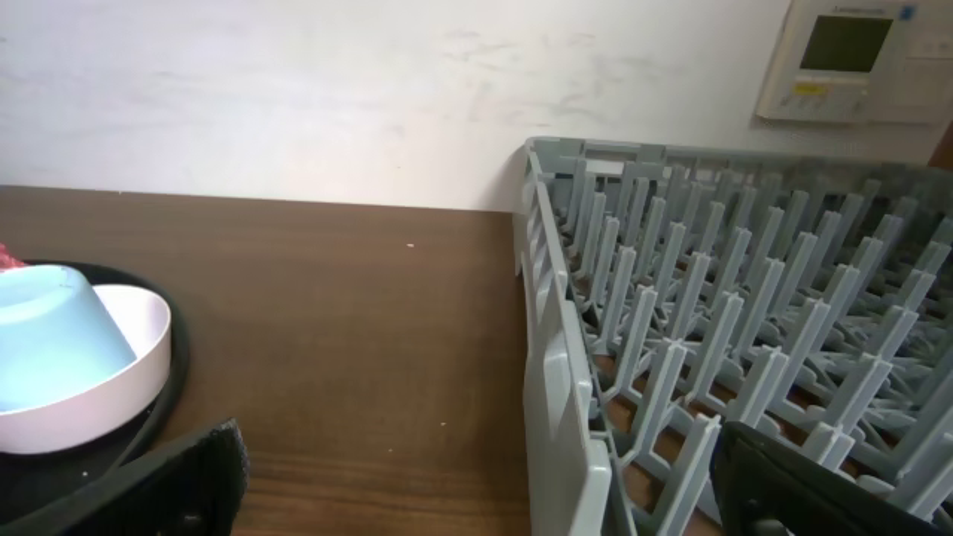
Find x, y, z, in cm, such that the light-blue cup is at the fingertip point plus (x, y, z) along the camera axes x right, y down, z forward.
(-22.5, 1.0, 17.0)
